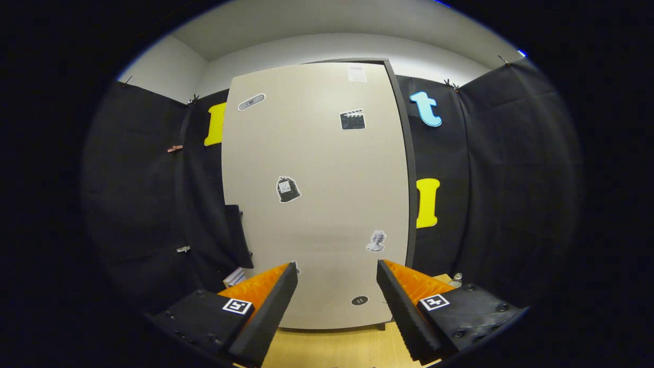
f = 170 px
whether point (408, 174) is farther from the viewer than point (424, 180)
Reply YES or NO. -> NO
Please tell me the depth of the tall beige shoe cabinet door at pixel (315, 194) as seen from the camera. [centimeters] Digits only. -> 33.2
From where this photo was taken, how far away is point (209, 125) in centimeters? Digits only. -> 84.2
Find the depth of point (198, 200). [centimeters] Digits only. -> 79.5
